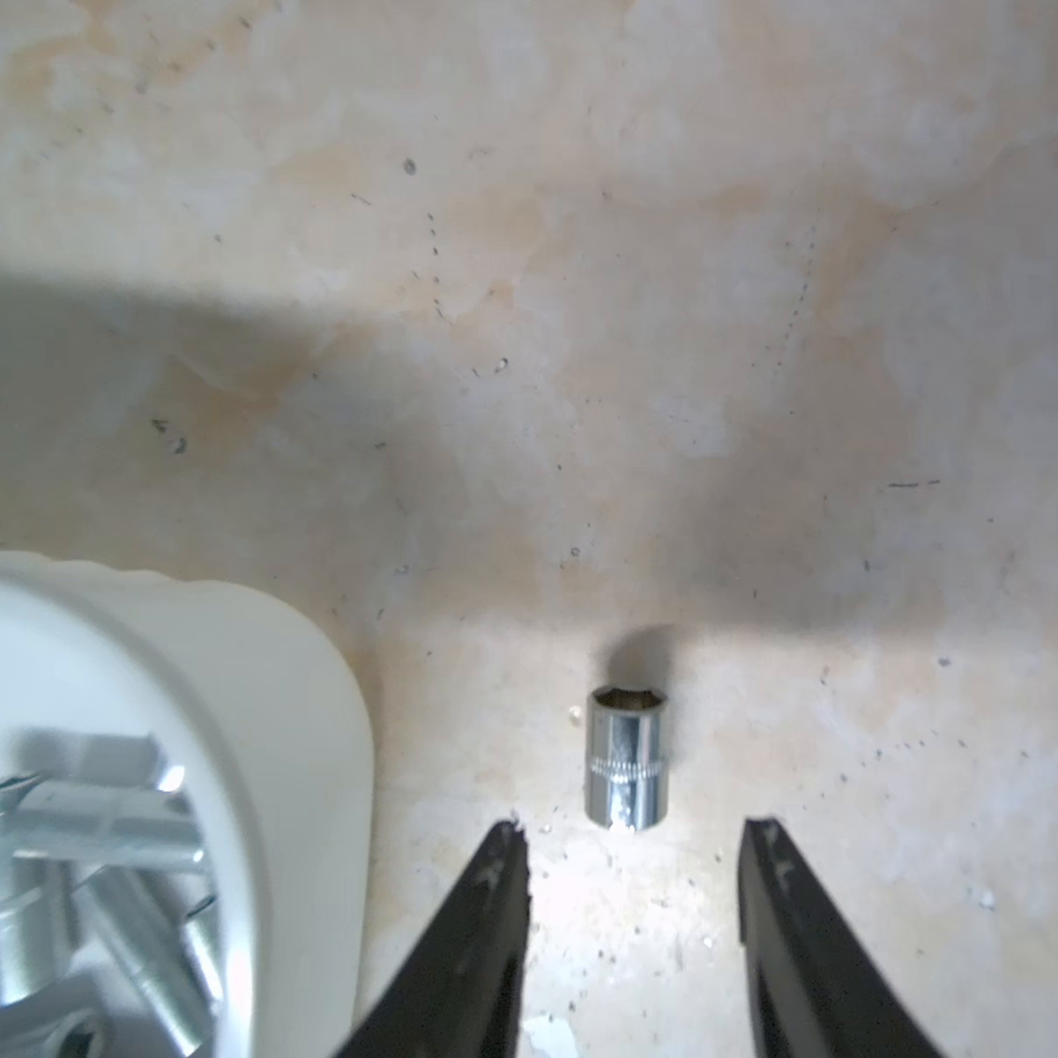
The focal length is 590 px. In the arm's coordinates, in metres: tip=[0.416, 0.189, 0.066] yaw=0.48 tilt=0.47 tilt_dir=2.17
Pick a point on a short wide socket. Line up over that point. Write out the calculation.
Short wide socket: pixel (622, 714)
Going straight down, the gripper lands at: (626, 765)
Offset right in the picture ~ 0.000 m
Offset up in the picture ~ 0.010 m
Picture right, in the arm's axes = (cos(yaw), sin(yaw)) = (cos(0.48), sin(0.48)) = (0.887, 0.462)
Picture up, in the arm's axes = (-sin(yaw), cos(yaw)) = (-0.462, 0.887)
Move = offset right * picture right + offset up * picture up = 0.000 * (0.887, 0.462) + 0.010 * (-0.462, 0.887) = (-0.005, 0.009) m
Goal = tip + move = (0.416, 0.189) + (-0.005, 0.009) = (0.411, 0.198) m
Length of the move = sqrt((-0.005)**2 + 0.009**2) = 0.010 m
Lined up to begin with (within 0.02 m)? 0.010 < 0.02, so yes
